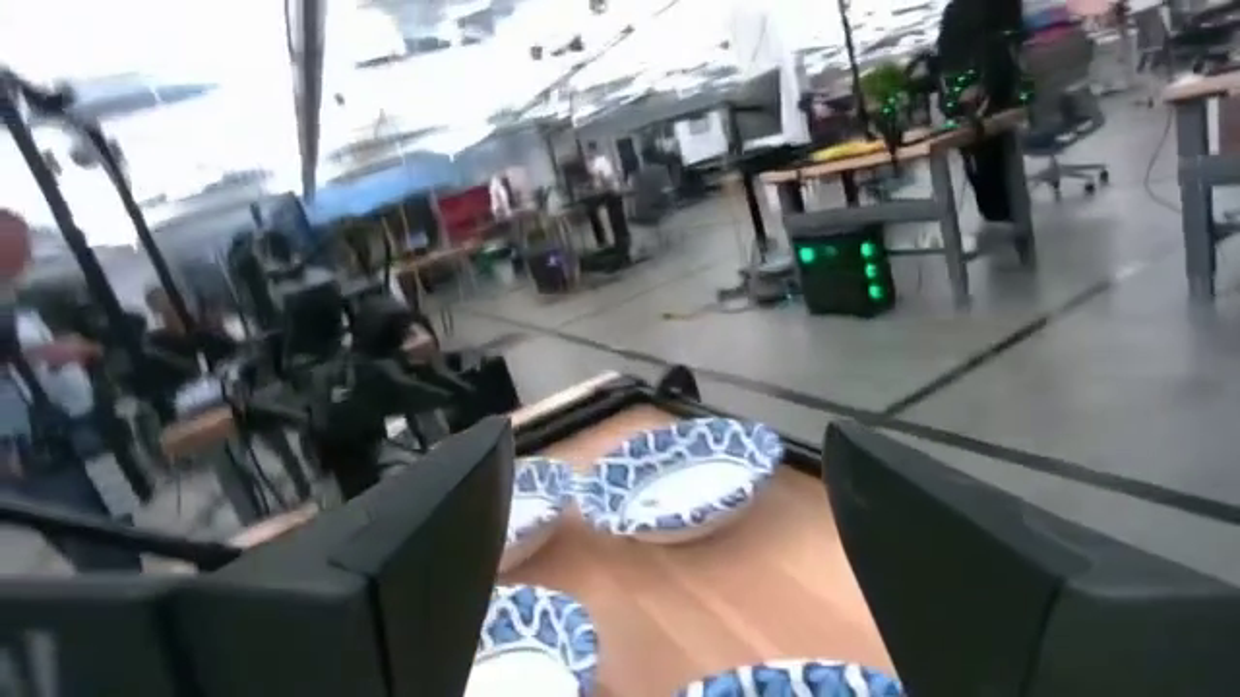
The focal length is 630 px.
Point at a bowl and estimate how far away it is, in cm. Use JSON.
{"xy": [669, 486], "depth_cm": 58.4}
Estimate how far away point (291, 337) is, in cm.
61.5
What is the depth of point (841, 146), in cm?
363.8
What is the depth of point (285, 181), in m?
4.372
